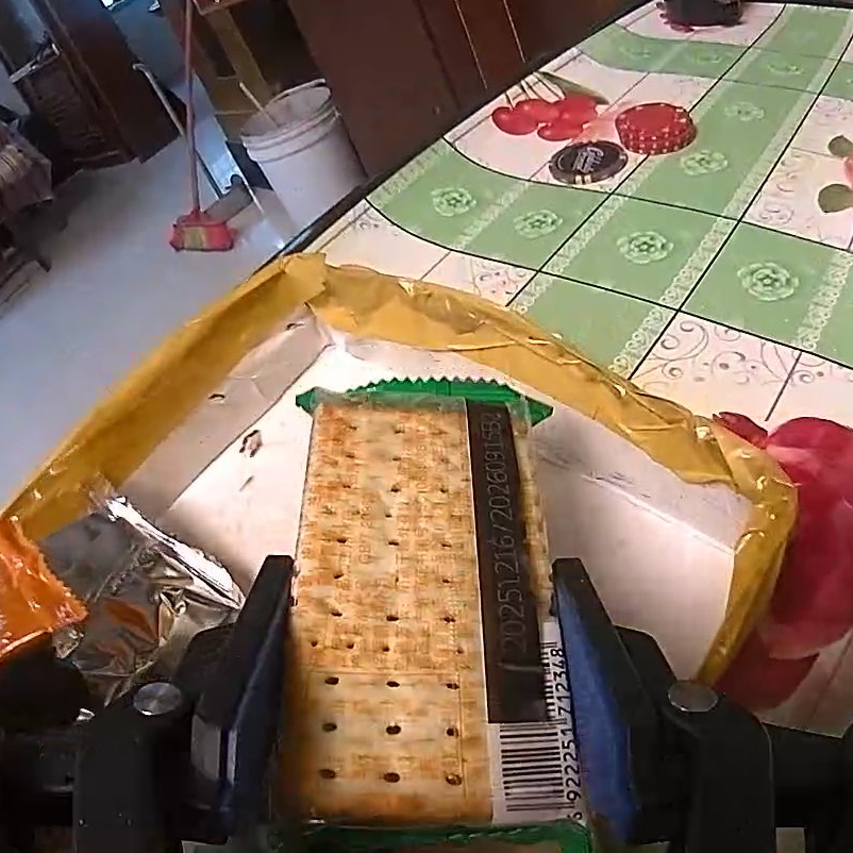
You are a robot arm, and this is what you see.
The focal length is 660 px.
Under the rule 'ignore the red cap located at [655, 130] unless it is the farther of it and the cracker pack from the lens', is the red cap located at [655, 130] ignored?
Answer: no
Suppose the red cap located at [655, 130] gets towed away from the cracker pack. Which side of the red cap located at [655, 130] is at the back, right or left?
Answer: left
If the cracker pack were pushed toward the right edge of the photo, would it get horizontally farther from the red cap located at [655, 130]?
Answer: no
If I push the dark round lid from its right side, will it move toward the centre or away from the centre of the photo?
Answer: toward the centre
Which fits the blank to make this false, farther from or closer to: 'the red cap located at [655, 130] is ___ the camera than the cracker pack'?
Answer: closer to
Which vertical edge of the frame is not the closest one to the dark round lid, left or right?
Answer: left
